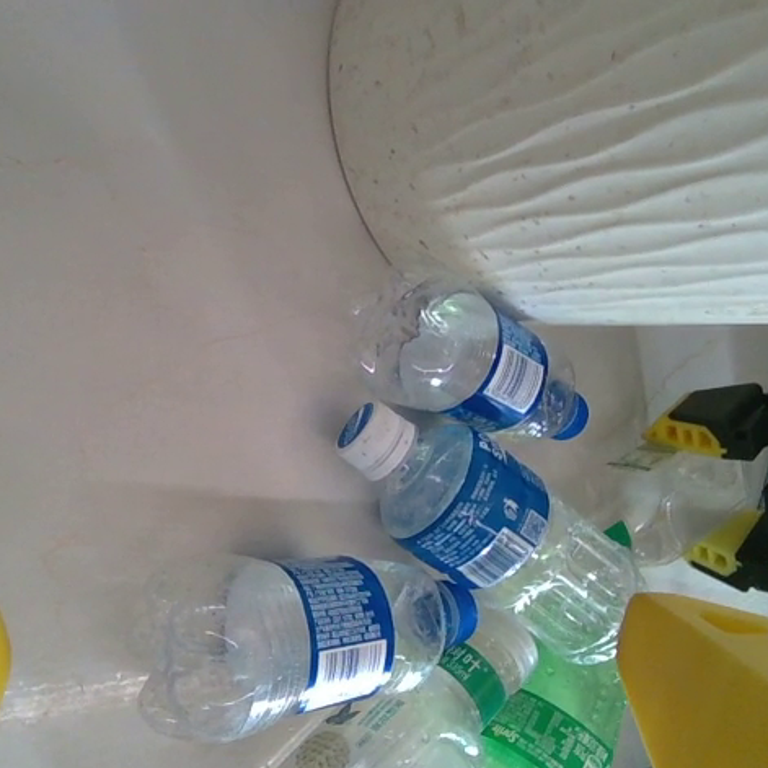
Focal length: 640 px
Input: Would a block dropped immediately to the image-right of the blue-labelled bottle seen at x=439, y=351 crowd the space between the blue-labelled bottle seen at x=439, y=351 and the green bottle seen at x=555, y=732?
Output: yes
Input: Suppose this picture is shown in a mirrored, selfie-style preview. Does the blue-labelled bottle seen at x=439, y=351 appear on the right or left side of the green bottle seen at x=555, y=732?
Output: right
Input: If someone viewed this photo upside down, would the blue-labelled bottle seen at x=439, y=351 look higher than the green bottle seen at x=555, y=732 to them?
Output: no
